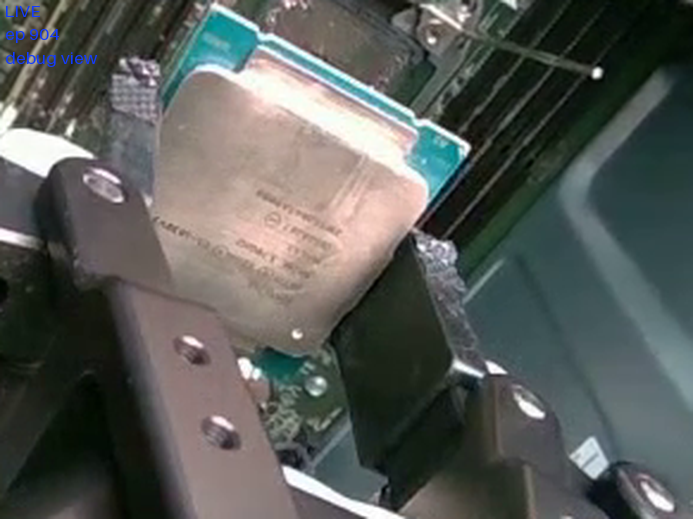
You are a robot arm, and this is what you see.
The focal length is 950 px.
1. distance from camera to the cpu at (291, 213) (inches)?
5.6 inches.
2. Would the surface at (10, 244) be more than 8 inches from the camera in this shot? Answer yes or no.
No.
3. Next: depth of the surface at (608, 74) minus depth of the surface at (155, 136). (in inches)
7.5 inches.
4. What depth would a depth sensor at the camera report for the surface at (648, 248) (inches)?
11.2 inches.
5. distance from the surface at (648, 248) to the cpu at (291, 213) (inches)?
6.7 inches.
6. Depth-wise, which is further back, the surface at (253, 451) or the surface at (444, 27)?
The surface at (444, 27).
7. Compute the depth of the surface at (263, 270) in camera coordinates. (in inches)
5.8 inches.
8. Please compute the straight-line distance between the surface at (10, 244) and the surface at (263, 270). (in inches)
2.1 inches.
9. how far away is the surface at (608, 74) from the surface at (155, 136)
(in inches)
8.8 inches.
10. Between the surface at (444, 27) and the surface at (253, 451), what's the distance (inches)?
9.5 inches.
